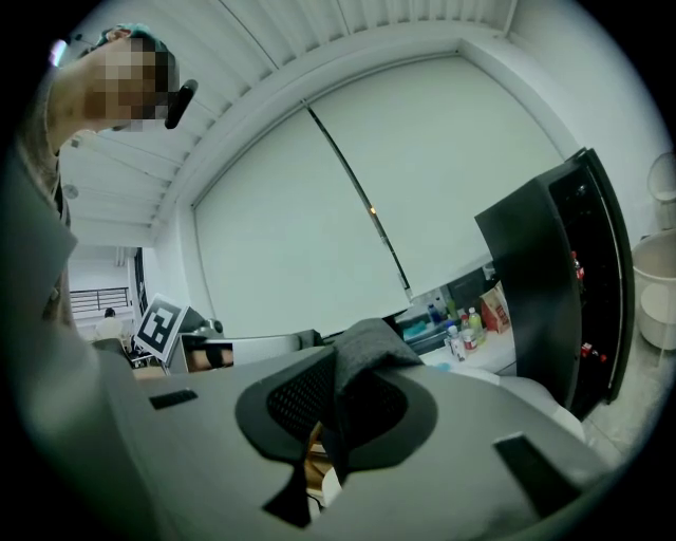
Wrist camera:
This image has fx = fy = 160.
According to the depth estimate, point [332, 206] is 953 mm from the camera.
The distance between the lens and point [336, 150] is 946 mm.
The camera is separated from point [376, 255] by 880 mm.
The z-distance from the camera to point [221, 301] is 1312 mm.
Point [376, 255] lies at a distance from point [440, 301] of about 716 mm.
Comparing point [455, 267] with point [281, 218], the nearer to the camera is point [455, 267].
